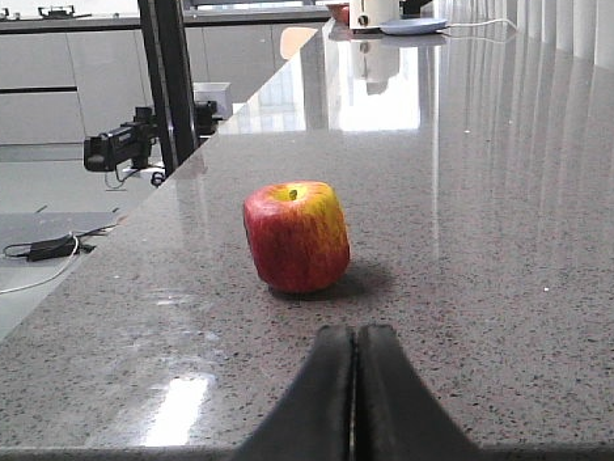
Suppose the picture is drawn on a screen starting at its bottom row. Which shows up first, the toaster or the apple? The apple
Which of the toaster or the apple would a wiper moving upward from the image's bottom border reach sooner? The apple
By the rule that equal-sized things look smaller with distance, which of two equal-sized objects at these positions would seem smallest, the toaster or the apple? The toaster
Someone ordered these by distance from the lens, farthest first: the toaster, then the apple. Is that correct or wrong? Correct
